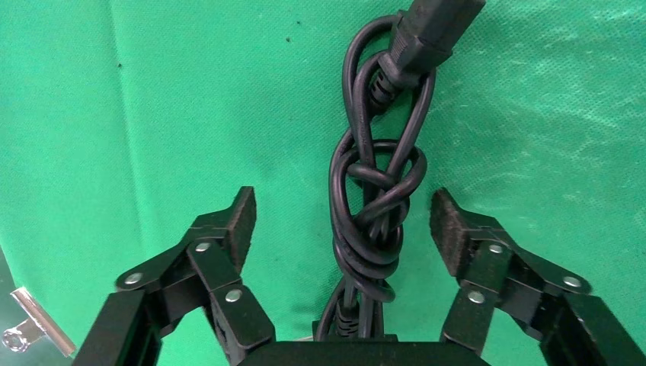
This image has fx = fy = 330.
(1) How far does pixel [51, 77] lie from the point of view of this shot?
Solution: 175 millimetres.
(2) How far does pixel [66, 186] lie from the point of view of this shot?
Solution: 200 millimetres.
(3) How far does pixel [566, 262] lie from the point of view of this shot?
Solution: 168 millimetres.
